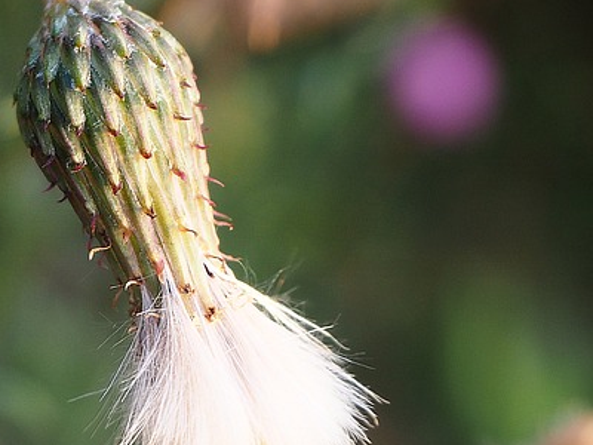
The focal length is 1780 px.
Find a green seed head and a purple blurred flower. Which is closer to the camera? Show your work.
Green seed head: at (122, 140), depth ≈ 10.1 cm
Purple blurred flower: at (444, 82), depth ≈ 19.1 cm
Compare the depths: 10.1 < 19.1
Closer to the camera: green seed head
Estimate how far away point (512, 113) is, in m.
0.192
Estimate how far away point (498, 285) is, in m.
0.192
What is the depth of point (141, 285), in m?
0.103
